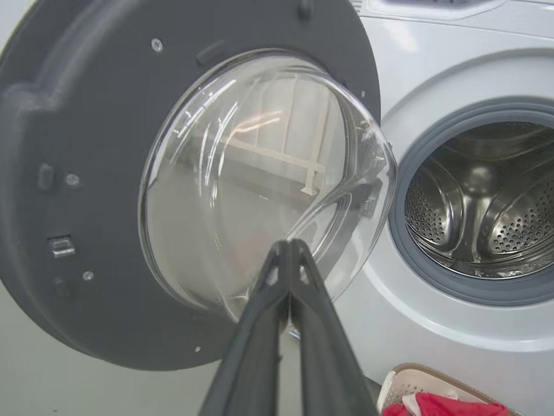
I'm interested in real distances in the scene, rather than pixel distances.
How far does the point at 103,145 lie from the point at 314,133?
0.664 ft

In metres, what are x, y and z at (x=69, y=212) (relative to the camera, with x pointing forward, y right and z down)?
(0.212, -0.153, 0.003)

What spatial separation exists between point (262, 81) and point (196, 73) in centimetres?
5.9

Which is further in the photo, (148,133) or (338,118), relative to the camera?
(338,118)

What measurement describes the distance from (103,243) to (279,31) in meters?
0.248

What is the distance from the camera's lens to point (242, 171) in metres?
0.274

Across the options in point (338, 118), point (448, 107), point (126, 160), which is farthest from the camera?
point (448, 107)

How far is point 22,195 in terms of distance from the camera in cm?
19.2

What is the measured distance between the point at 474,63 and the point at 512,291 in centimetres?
39.4

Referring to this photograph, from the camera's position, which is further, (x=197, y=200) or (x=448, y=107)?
(x=448, y=107)

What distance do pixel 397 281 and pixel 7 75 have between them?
62.7 centimetres

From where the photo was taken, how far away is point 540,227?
71.0 centimetres

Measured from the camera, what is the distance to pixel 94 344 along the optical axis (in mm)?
263

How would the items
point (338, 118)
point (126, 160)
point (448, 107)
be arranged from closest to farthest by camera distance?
1. point (126, 160)
2. point (338, 118)
3. point (448, 107)

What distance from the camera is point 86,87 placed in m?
0.195

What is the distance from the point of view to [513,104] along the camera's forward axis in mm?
410

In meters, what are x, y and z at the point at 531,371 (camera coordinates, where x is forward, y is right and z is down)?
(0.456, 0.465, 0.298)

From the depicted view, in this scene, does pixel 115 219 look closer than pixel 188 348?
Yes

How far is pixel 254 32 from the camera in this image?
10.10 inches

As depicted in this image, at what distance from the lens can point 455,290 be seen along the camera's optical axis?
518 millimetres

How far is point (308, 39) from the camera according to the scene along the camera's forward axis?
29.9cm

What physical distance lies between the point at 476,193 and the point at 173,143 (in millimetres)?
851

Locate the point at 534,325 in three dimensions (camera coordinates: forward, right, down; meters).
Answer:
(0.456, 0.463, 0.210)
